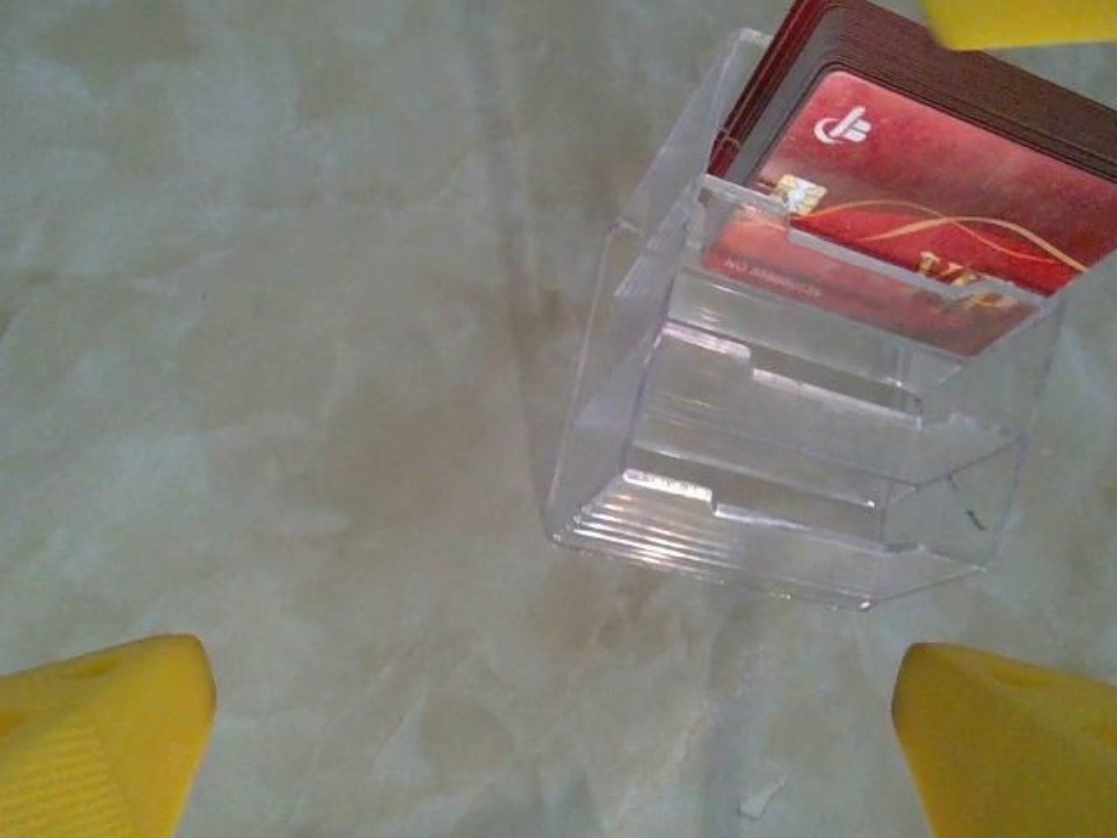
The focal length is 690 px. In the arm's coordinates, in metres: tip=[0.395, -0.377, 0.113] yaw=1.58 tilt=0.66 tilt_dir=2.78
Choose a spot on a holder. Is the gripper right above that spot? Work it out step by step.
Holder: at (770, 440)
Spot straight below the gripper: (458, 605)
Error right in the picture ≈ 0.093 m
Error up in the picture ≈ 0.046 m
Picture right, in the arm's axes = (cos(yaw), sin(yaw)) = (cos(1.58), sin(1.58)) = (-0.009, 1.000)
Picture up, in the arm's axes = (-sin(yaw), cos(yaw)) = (-1.000, -0.009)
Move = error right × picture right + error up × picture up = 0.093 × (-0.009, 1.000) + 0.046 × (-1.000, -0.009) = (-0.047, 0.093) m
Target = tip + move = (0.395, -0.377) + (-0.047, 0.093) = (0.348, -0.284) m
Distance to move = √((-0.047)² + 0.093²) = 0.104 m
Lined up (within 0.02 m)? 0.104 ≥ 0.02, so no
